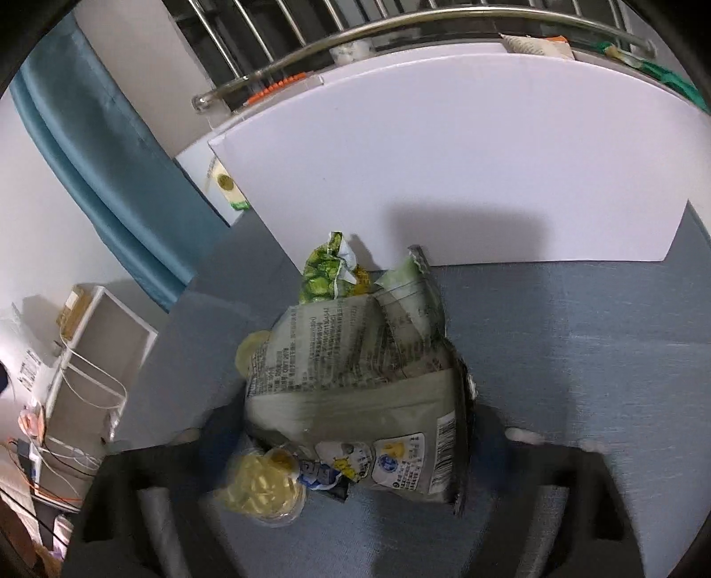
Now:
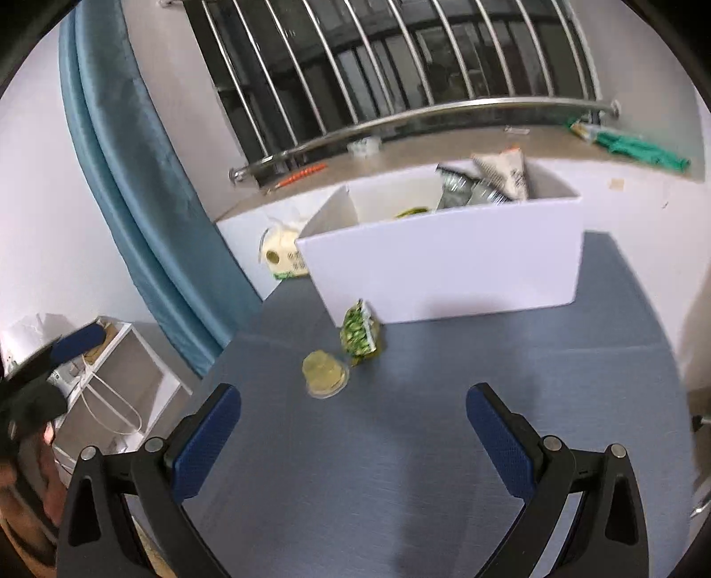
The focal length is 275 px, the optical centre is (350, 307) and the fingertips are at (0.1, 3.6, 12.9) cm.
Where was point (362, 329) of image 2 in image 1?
[332, 291]
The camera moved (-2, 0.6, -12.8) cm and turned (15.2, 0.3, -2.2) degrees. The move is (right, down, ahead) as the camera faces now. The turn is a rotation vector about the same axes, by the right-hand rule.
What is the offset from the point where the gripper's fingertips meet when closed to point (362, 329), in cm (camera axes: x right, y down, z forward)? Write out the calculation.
Match in image 1: (332, 291)
Lens distortion: small
Corrected for the turn = (332, 291) rotated by (-15.2, -0.3, 2.2) degrees = (329, 364)
Disparity in y = 364 - 329 = 35 px
Pixels from centre = 364 - 307 = 57 px
Depth = (focal length × move down - pixels from centre × move ahead) / disparity = (275 × 0.6 - 57 × (-12.8)) / 35 = (165 - (-729.6)) / 35 = 894.6 / 35 = 25.6 cm
Right of the camera = (x - centre x) × depth / focal length = (362 - 350) × 25.6 / 275 = 1.1 cm
Down from the camera = (y - centre y) × depth / focal length = (329 - 307) × 25.6 / 275 = 2.0 cm
Offset = (right, down, depth) - fingertips = (1.1, 2.0, 25.6) - (0.1, 3.6, 12.9) = (1.0, -1.6, 12.7) cm
Is that point where the fingertips would close? no
